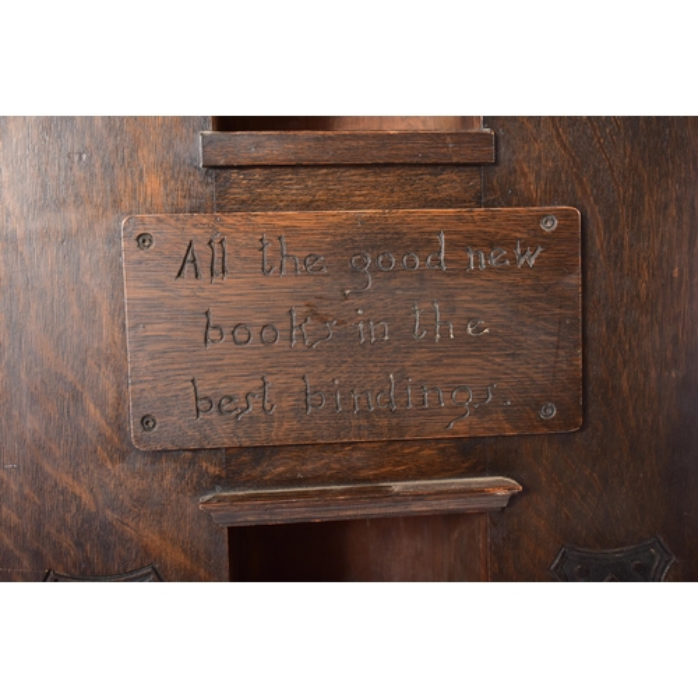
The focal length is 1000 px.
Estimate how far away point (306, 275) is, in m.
0.590
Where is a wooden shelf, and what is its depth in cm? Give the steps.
Location: (359, 500)
Edges: (203, 508), (518, 492)
Size in pixels = √((518 - 203)² + (508 - 492)²) = 315 px
Physical size ≈ 18.8 cm
Distance from the camera = focal length · physical size / size in pixels = 1000 · 18.8 / 315 = 59.7 cm
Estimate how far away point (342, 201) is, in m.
0.595
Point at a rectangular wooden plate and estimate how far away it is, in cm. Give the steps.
Location: (353, 324)
Edges: (127, 332), (580, 320)
Size in pixels = √((580 - 127)² + (332 - 320)²) = 453 px
Physical size ≈ 26.8 cm
Distance from the camera = focal length · physical size / size in pixels = 1000 · 26.8 / 453 = 59.2 cm
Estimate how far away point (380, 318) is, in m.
0.596
